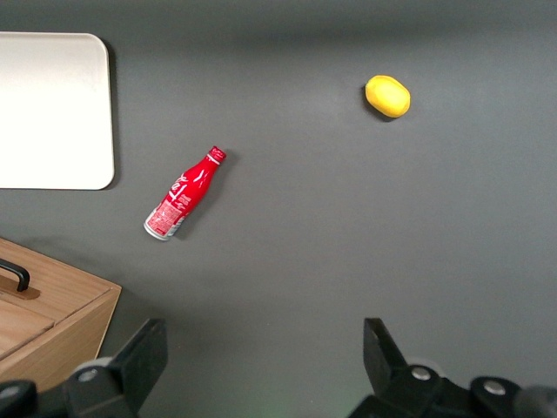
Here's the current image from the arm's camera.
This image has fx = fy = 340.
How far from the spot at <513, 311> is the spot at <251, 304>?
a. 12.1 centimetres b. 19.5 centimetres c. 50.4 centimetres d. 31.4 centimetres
c. 50.4 centimetres

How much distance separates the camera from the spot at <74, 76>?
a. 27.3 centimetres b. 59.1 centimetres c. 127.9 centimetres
b. 59.1 centimetres

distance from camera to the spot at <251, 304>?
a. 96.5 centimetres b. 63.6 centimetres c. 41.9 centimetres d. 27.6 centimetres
b. 63.6 centimetres

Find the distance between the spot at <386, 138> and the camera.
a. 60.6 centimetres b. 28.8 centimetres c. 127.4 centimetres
a. 60.6 centimetres

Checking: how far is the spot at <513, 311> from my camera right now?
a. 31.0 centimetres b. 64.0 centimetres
b. 64.0 centimetres

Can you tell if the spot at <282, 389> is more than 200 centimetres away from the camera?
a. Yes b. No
b. No

